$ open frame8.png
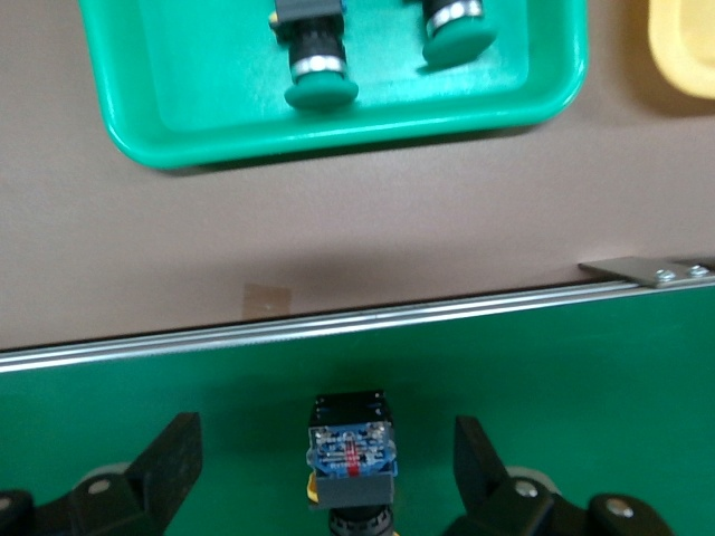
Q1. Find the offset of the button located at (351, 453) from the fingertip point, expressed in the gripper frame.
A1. Right: 0.3 inches; down: 0.5 inches; forward: 0.1 inches.

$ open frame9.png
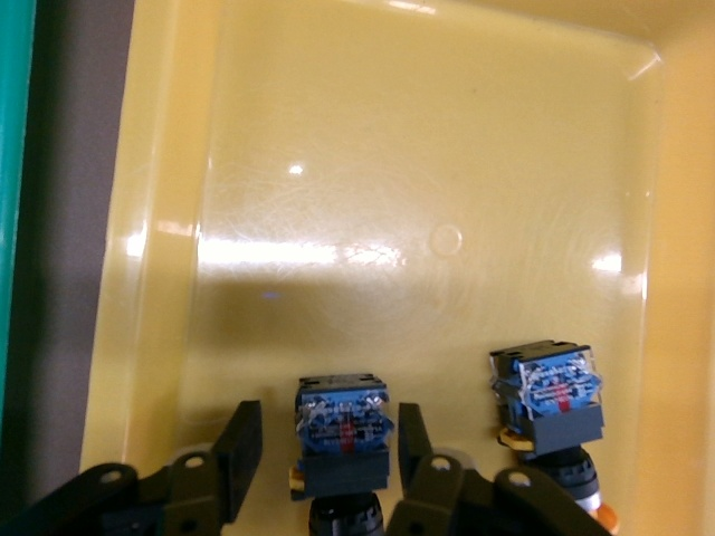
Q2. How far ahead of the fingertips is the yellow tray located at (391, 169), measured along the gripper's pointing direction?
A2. 1.7 inches.

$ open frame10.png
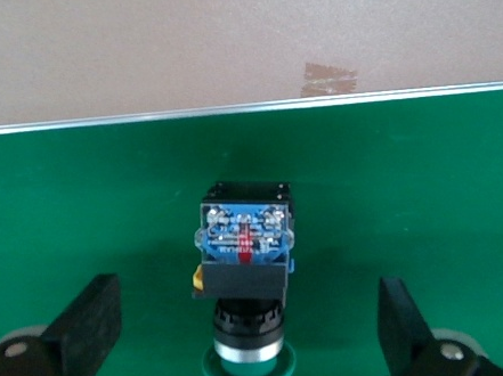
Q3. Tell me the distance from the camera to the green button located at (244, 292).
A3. 5.8 inches.

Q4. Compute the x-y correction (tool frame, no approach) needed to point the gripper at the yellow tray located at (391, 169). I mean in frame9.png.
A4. Right: 1.0 inches; up: 4.0 inches.

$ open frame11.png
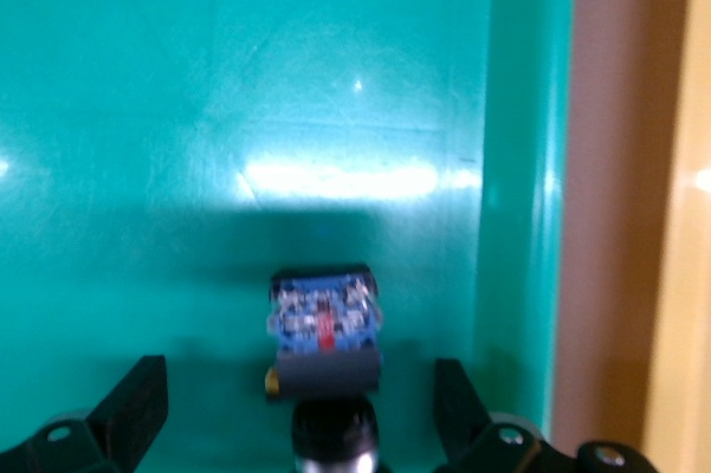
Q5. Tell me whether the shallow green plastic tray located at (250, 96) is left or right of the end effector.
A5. Left.

